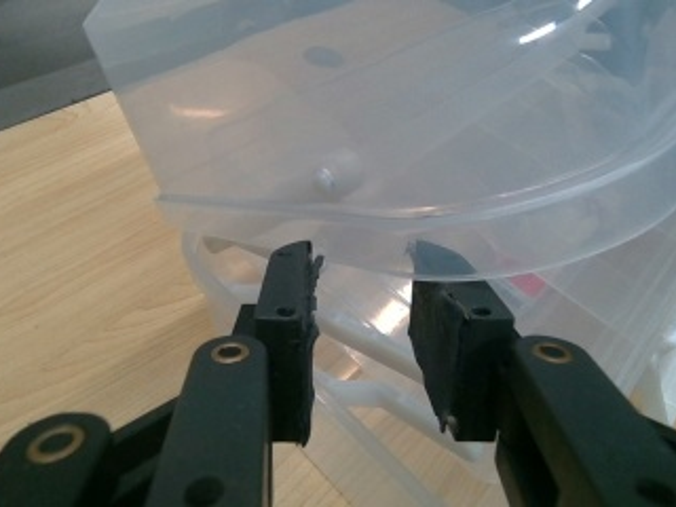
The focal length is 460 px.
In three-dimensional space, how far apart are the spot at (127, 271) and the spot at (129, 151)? Around 13.2 cm.
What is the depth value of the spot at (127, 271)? Depth: 30.8 cm.
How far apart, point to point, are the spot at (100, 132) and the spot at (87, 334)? Best guess: 20.8 cm.
